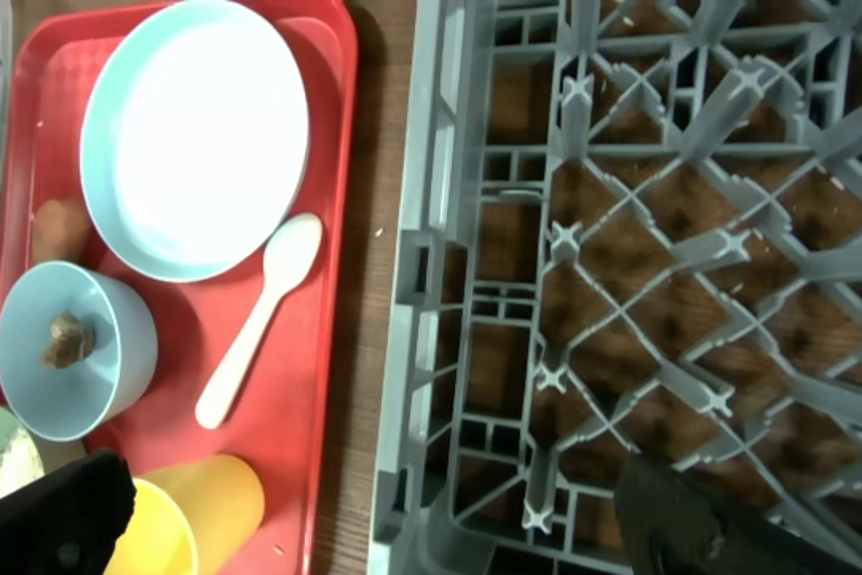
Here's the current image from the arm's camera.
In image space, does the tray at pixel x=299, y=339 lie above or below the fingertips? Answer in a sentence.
The tray at pixel x=299, y=339 appears above the fingertips in the photo.
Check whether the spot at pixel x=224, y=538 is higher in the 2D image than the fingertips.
No.
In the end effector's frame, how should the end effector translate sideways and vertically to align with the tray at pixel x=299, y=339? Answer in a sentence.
The sideways and vertical offset from the gripper's axis to the tray at pixel x=299, y=339 is 4.6 centimeters to the left and 9.5 centimeters down.
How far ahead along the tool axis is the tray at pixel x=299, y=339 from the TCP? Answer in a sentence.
The remaining forward travel before the fingers are even with the tray at pixel x=299, y=339 is 21.1 centimeters.
